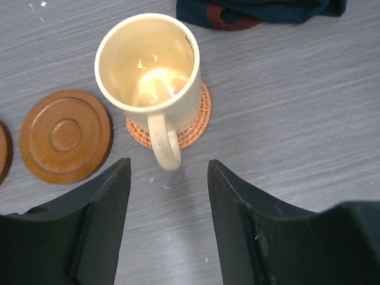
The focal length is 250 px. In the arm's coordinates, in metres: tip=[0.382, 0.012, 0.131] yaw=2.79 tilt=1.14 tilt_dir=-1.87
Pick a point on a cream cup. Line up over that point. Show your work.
Cream cup: pixel (148, 64)
Spot straight below the gripper: (184, 181)
Offset right in the picture ~ -0.028 m
Offset up in the picture ~ 0.102 m
Picture right, in the arm's axes = (cos(yaw), sin(yaw)) = (cos(2.79), sin(2.79)) = (-0.939, 0.344)
Picture up, in the arm's axes = (-sin(yaw), cos(yaw)) = (-0.344, -0.939)
Move = offset right * picture right + offset up * picture up = -0.028 * (-0.939, 0.344) + 0.102 * (-0.344, -0.939) = (-0.009, -0.105) m
Target = tip + move = (0.382, 0.012) + (-0.009, -0.105) = (0.373, -0.093) m
Length of the move = sqrt((-0.009)**2 + (-0.105)**2) = 0.105 m
Lined up before moving (within 0.02 m)? 0.105 >= 0.02, so no
